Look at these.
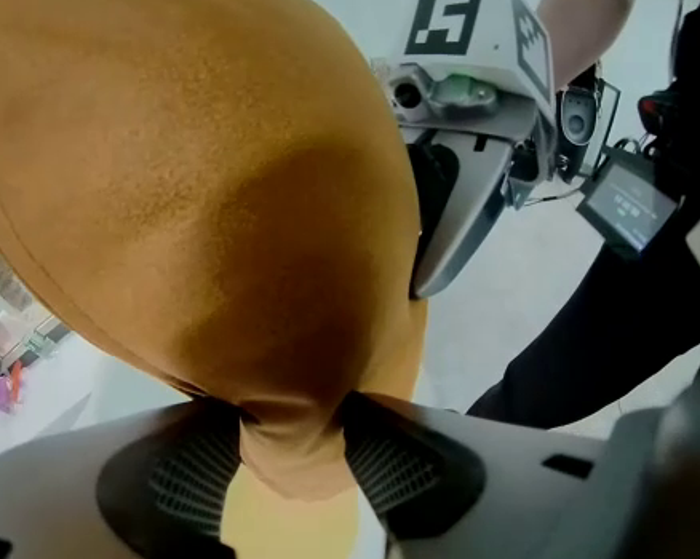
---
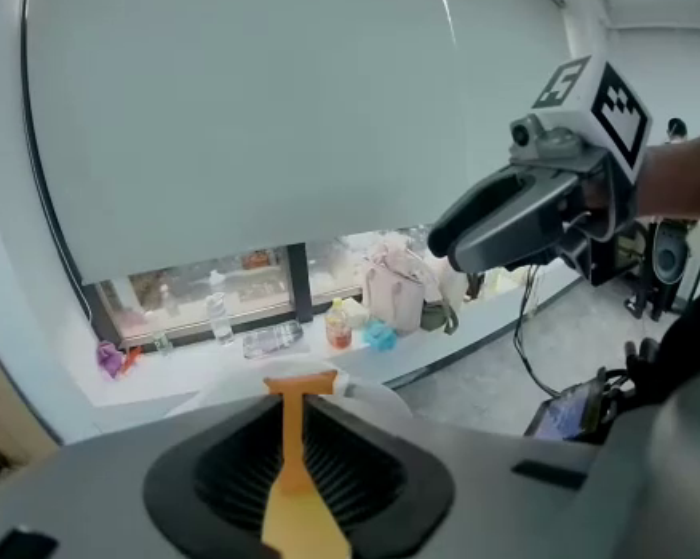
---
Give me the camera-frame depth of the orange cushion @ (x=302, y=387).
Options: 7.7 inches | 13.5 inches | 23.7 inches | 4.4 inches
23.7 inches
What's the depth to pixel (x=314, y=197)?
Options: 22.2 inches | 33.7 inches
33.7 inches
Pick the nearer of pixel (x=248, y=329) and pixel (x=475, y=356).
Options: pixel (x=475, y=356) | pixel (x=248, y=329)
pixel (x=248, y=329)
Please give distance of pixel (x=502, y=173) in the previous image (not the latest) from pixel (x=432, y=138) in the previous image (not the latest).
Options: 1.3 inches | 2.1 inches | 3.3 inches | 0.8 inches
2.1 inches
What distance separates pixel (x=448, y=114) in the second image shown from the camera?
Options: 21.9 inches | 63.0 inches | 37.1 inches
37.1 inches
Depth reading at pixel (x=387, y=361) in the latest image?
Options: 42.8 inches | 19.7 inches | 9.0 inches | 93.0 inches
42.8 inches
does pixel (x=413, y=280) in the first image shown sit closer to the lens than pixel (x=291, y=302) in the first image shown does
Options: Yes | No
No
